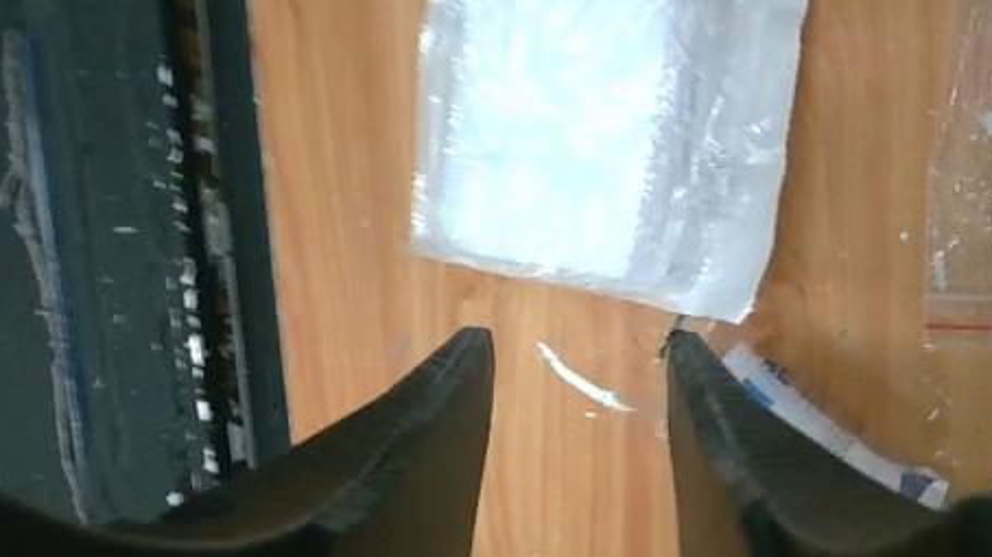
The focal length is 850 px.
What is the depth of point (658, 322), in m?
0.247
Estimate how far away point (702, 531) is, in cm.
9.2
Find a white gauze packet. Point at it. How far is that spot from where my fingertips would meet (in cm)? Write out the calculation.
Where the fingertips would meet: pixel (577, 351), depth: about 14.9 cm
White gauze packet: pixel (608, 90), depth: about 22.7 cm
Ahead = object depth - fingertip depth = 22.7 - 14.9 = 7.8 cm
Right of the fingertips: about 0.5 cm
Down from the fingertips: about -5.9 cm
Straight-line distance = sqrt(ahead^2 + right^2 + down^2) = sqrt(7.8^2 + 0.5^2 + (-5.9)^2) = 9.8 cm
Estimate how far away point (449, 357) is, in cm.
12.9
